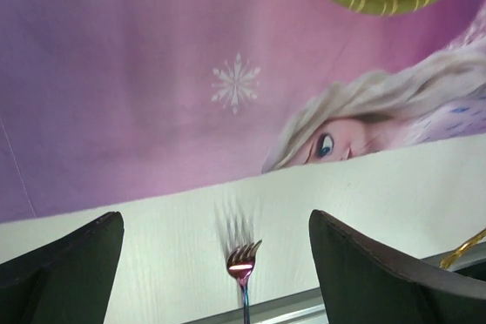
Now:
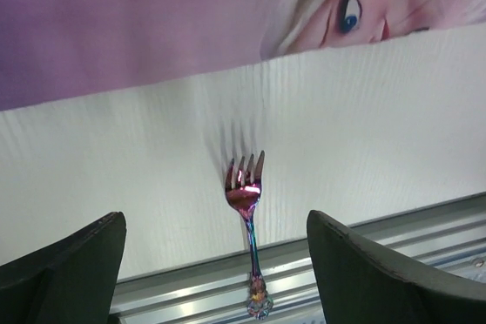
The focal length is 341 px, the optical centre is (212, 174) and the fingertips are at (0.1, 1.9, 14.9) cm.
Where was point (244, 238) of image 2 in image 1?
[238, 299]
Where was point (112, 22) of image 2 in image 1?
[158, 154]
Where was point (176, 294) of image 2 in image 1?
out of view
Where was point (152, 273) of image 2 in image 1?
out of view
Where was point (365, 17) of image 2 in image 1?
[336, 147]
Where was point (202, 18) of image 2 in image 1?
[221, 150]
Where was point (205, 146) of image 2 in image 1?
[214, 233]
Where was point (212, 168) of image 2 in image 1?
[219, 248]
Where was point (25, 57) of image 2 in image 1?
[92, 178]
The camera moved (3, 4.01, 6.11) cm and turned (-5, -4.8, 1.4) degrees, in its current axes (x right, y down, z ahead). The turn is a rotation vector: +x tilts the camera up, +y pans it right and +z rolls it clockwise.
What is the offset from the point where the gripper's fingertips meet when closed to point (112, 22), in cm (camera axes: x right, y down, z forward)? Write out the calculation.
In image 1: (158, 154)
Lens distortion: small
With the camera's turn undone = (158, 154) rotated by (5, 4.8, -1.4) degrees = (186, 125)
Parallax in y = 125 - 22 = 103 px
Pixels from centre = 125 - 174 = -49 px
Depth = (focal length · move down - pixels from centre · move ahead) / parallax = (341 · 4.01 - (-49) · 6.11) / 103 = (1367.41 - (-299.39)) / 103 = 1666.8 / 103 = 16.2 cm
Right of the camera = (x - centre x) · depth / focal length = (112 - 212) · 16.2 / 341 = -4.8 cm
Down from the camera = (y - centre y) · depth / focal length = (22 - 174) · 16.2 / 341 = -7.2 cm
From the fingertips = (right, down, depth) - fingertips = (-4.8, -7.2, 16.2) - (0.1, 1.9, 14.9) = (-4.9, -9.1, 1.3) cm
Between the fingers? no
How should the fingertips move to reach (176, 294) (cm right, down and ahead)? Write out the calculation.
In image 1: out of view, so can't triangulate
Depth ≈ 28.7 cm
Right of the camera = (x - centre x) · depth / focal length = (176 - 212) · 28.7 / 341 = -3.0 cm
Down from the camera = (y - centre y) · depth / focal length = (294 - 174) · 28.7 / 341 = 10.1 cm
From the fingertips = (right, down, depth) - fingertips = (-3.0, 10.1, 28.7) - (0.1, 1.9, 14.9) = (-3.1, 8.2, 13.8) cm
Between the fingers? no
